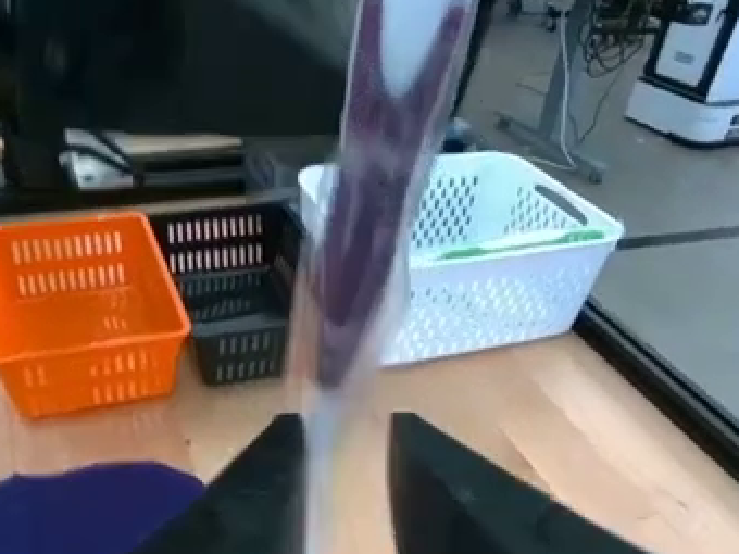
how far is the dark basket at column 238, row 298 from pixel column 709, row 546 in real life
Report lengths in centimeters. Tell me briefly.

Somewhere around 33.3 cm.

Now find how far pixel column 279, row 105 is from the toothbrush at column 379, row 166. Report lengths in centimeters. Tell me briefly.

3.1 cm

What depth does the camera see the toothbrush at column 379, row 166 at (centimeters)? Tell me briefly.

Around 9.5 cm.

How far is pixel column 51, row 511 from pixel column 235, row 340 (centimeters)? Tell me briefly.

Estimated: 13.8 cm.

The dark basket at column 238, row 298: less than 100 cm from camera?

yes

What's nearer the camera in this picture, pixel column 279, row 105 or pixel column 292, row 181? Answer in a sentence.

Pretty sure it's pixel column 279, row 105.

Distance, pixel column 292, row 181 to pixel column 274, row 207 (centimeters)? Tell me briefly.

Around 3.0 cm.

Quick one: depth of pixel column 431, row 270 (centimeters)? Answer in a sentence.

That's 42.6 cm.

